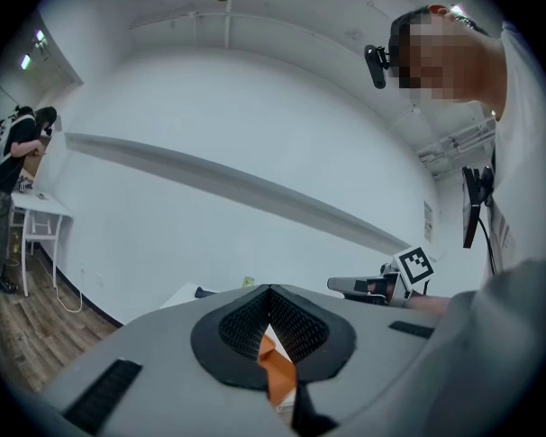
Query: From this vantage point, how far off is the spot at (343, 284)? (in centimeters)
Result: I'd estimate 22.3cm.
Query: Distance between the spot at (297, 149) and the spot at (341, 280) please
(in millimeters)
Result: Approximately 914mm.
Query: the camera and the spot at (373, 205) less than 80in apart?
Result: Yes
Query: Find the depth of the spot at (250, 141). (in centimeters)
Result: Roughly 82.7cm from the viewpoint.
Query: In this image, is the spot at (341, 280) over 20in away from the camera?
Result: No
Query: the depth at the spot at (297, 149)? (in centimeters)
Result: About 90.4cm.
